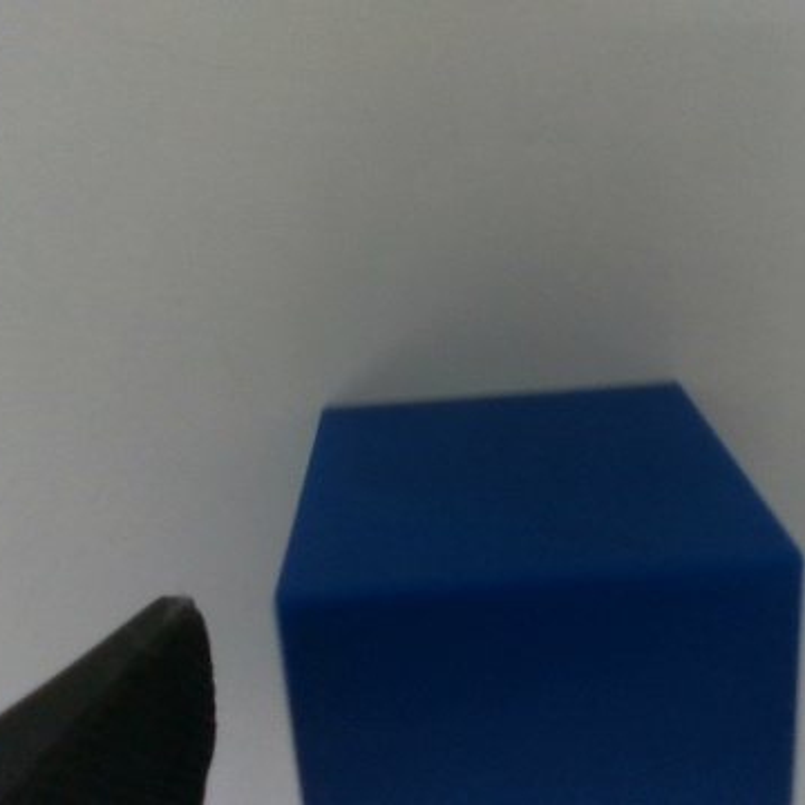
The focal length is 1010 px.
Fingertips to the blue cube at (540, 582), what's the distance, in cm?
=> Close to 1.6cm.
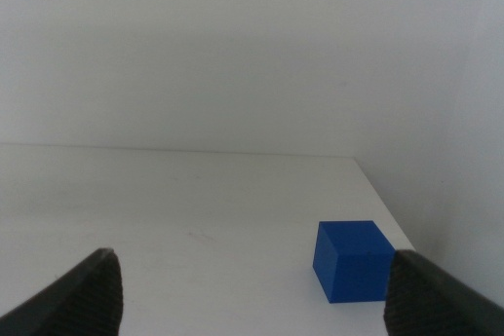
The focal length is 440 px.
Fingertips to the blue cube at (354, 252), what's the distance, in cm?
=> Close to 25.7cm.
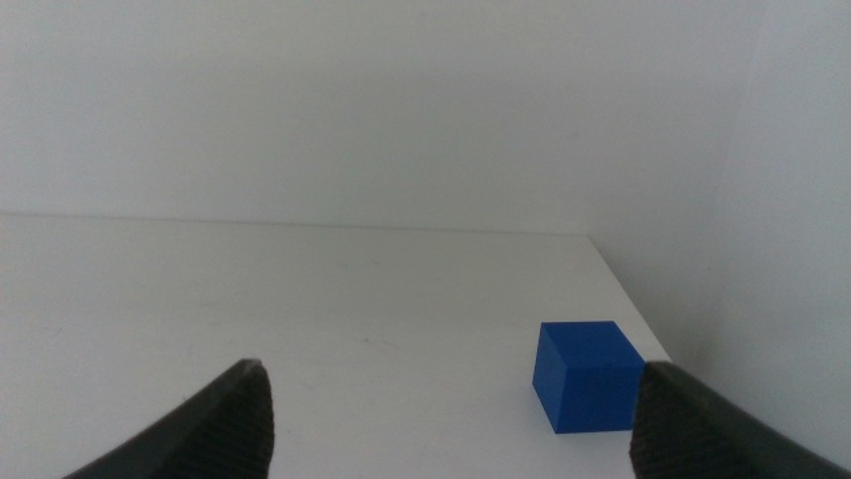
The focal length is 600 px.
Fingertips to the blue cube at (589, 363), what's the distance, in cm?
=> Close to 26.0cm.
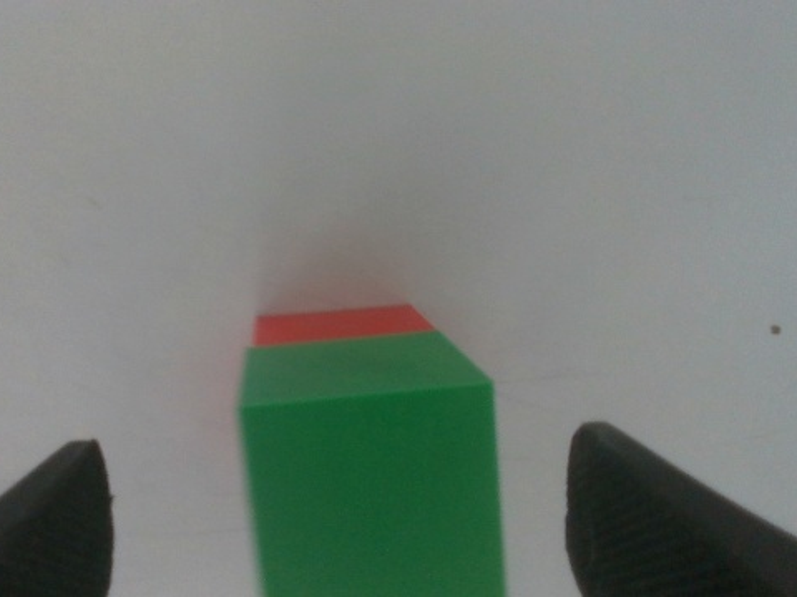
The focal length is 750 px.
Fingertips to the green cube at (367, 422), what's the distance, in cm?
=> Close to 2.0cm.
